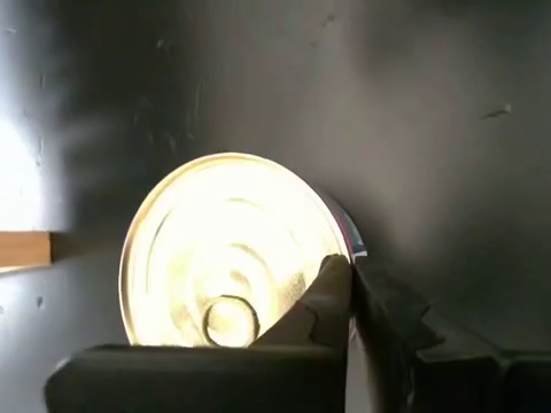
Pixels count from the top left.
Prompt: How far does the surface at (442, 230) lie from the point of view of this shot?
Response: Around 127 millimetres

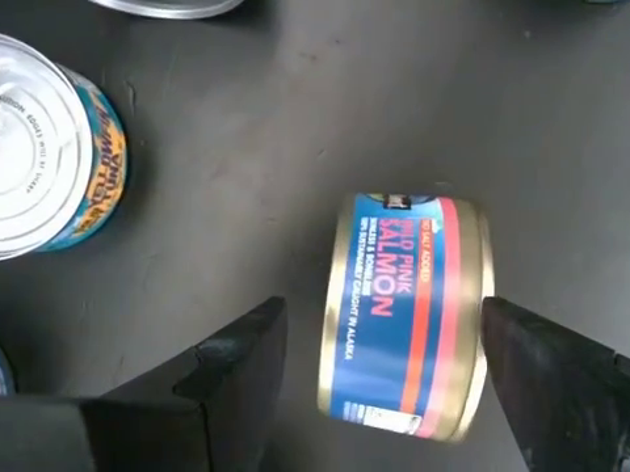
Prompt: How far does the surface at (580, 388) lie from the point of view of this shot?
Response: Around 62 millimetres

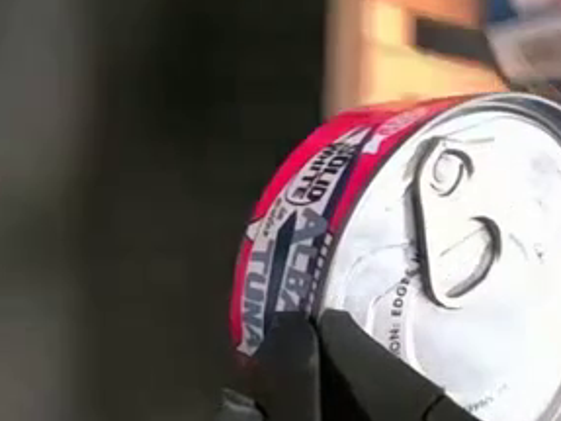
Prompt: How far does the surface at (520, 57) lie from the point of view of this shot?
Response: Around 218 millimetres

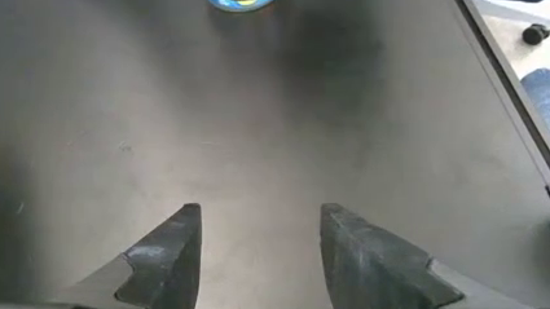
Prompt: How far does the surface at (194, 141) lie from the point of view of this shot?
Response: Around 320 millimetres

